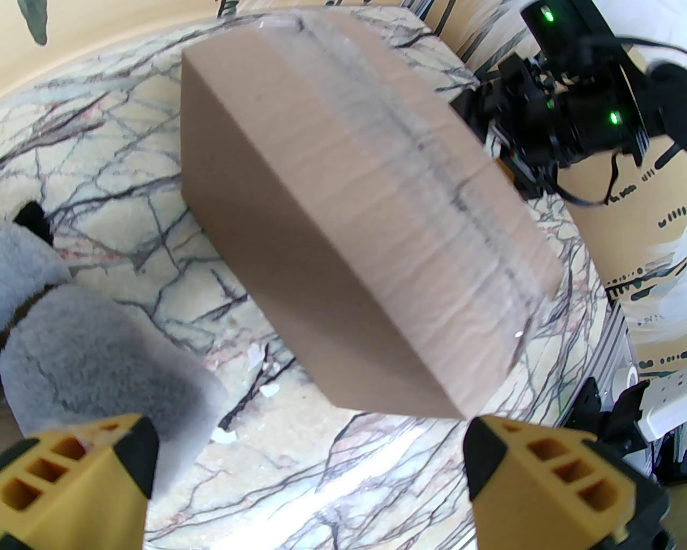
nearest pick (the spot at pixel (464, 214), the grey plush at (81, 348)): The grey plush at (81, 348).
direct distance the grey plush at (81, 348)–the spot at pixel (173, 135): 24.7 centimeters.
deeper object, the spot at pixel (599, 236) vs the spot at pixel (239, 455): The spot at pixel (599, 236).
